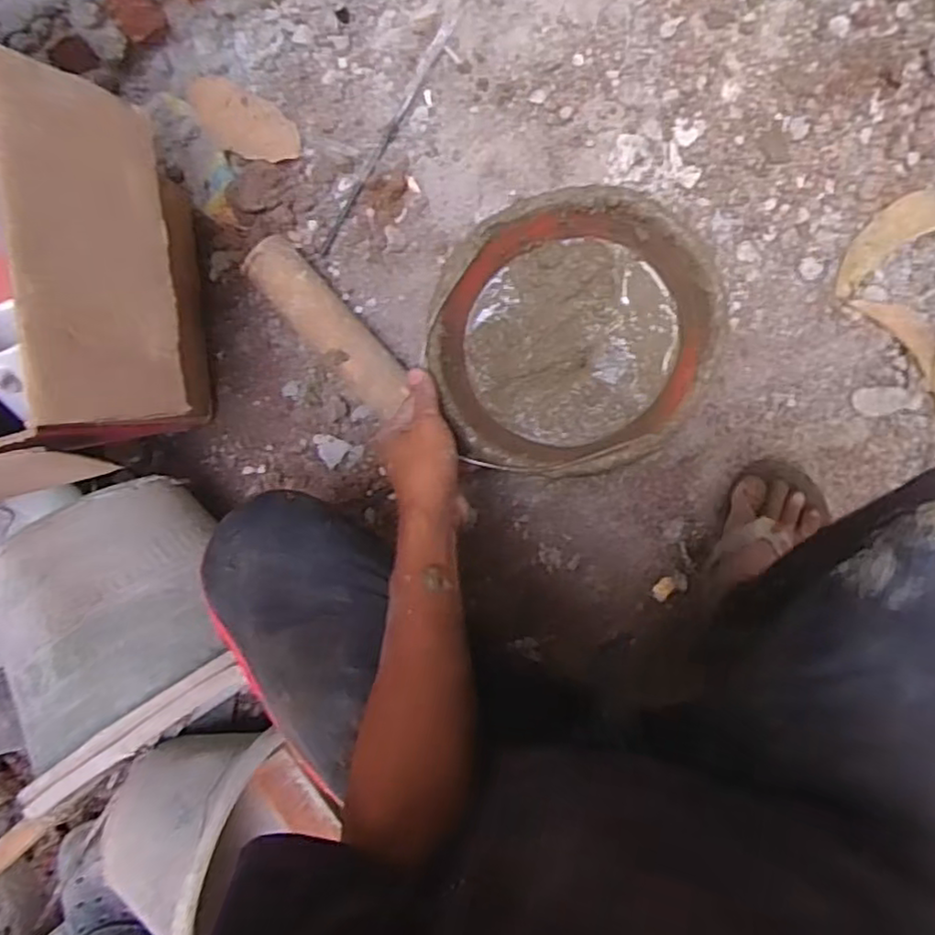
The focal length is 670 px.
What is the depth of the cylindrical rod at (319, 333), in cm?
72.5
